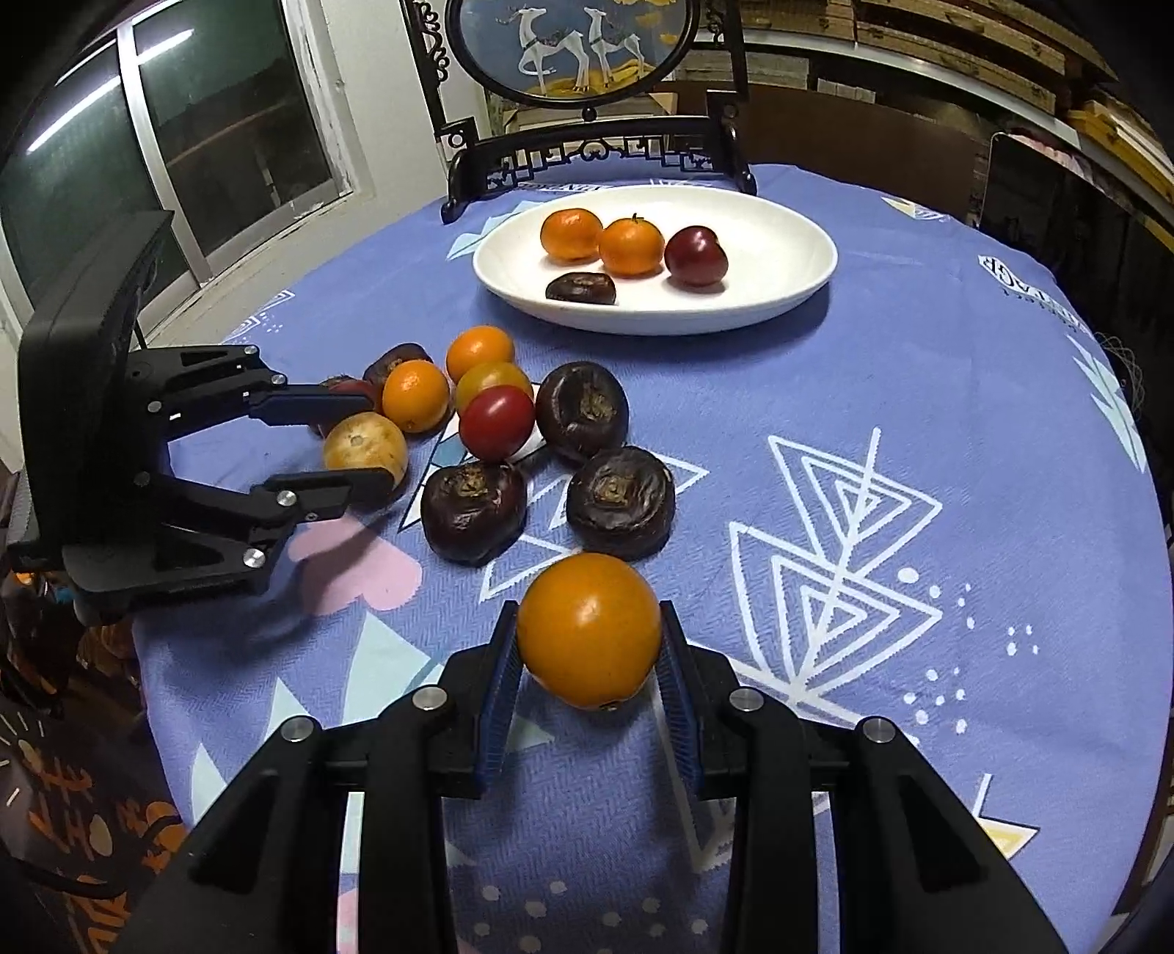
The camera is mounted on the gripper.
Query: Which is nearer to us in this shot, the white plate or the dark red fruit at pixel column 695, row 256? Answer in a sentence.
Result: Between the white plate and the dark red fruit at pixel column 695, row 256, the one closer to the camera is the dark red fruit.
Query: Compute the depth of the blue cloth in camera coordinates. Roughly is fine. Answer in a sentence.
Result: The distance from the camera to the blue cloth is 150 mm.
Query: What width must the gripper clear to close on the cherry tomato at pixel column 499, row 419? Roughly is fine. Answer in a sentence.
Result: To grasp the cherry tomato at pixel column 499, row 419, the gripper must open about 31 mm.
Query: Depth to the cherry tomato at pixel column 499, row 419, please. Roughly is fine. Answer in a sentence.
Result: The estimated depth of the cherry tomato at pixel column 499, row 419 from the camera is 166 mm.
